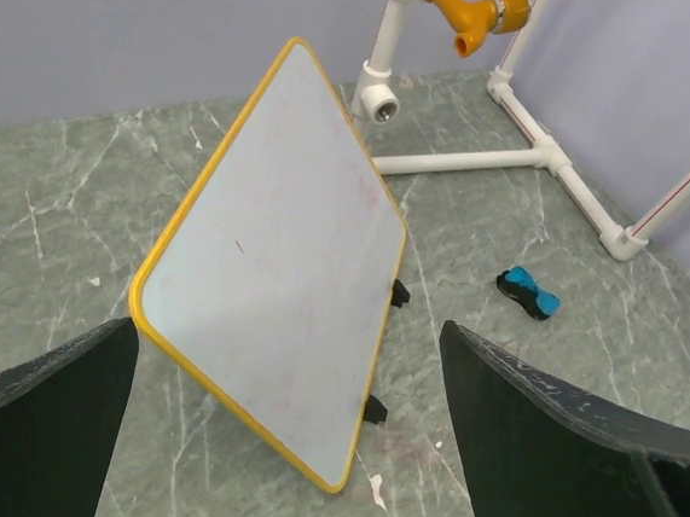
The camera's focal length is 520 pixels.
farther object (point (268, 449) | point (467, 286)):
point (467, 286)
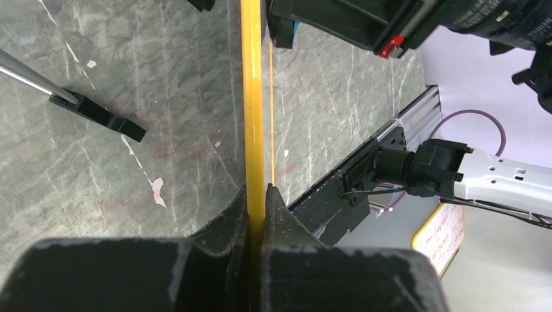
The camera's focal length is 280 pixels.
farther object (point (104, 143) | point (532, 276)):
point (532, 276)
